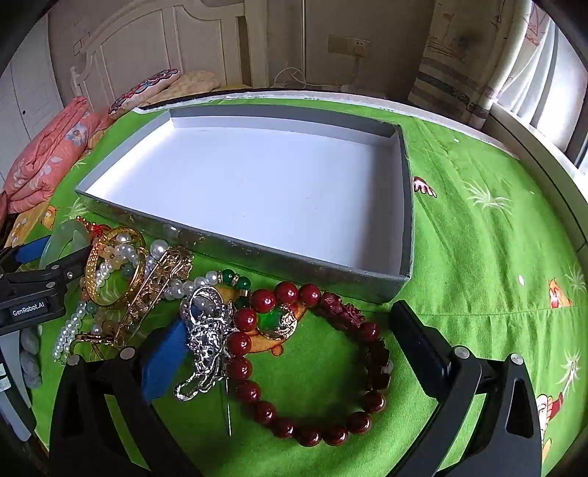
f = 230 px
### pixel (426, 204) further from lens than pixel (102, 251)
Answer yes or no.
Yes.

### Give an estimate of the distance between pixel (288, 345) and pixel (426, 204). Use m. Leave out the unit.
0.15

### Would pixel (244, 397) be farther from the viewpoint than pixel (288, 345)? Answer yes or no.
No.

### Determine whether pixel (172, 366) is positioned at a distance of less than 0.04 metres from the camera. Answer yes or no.
No.

### What's the depth to pixel (398, 195)? Use m. Leave out the unit.
0.15

### Pixel (468, 148) is how far from the camera? Use m. Leave out the unit.
0.24

